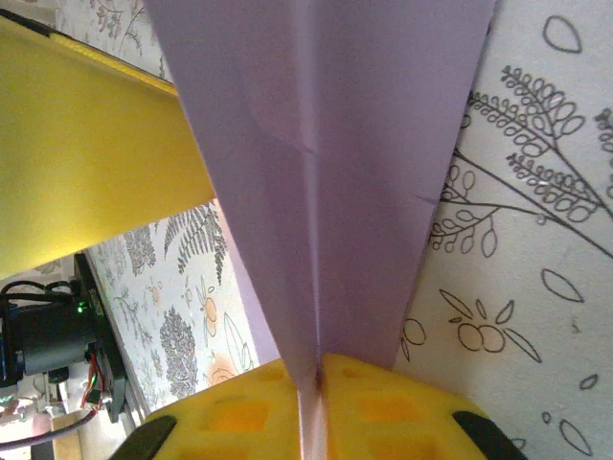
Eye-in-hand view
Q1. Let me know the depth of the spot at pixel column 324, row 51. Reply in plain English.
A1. From the viewpoint of this photo, the spot at pixel column 324, row 51 is 8.1 centimetres away.

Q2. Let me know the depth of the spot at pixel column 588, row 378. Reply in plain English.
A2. From the viewpoint of this photo, the spot at pixel column 588, row 378 is 5.5 centimetres away.

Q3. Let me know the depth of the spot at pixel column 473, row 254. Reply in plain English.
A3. From the viewpoint of this photo, the spot at pixel column 473, row 254 is 6.7 centimetres away.

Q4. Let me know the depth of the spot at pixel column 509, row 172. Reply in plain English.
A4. From the viewpoint of this photo, the spot at pixel column 509, row 172 is 6.1 centimetres away.

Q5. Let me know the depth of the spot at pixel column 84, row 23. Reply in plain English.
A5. From the viewpoint of this photo, the spot at pixel column 84, row 23 is 31.5 centimetres away.

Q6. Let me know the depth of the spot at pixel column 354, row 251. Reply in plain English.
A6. From the viewpoint of this photo, the spot at pixel column 354, row 251 is 8.5 centimetres away.

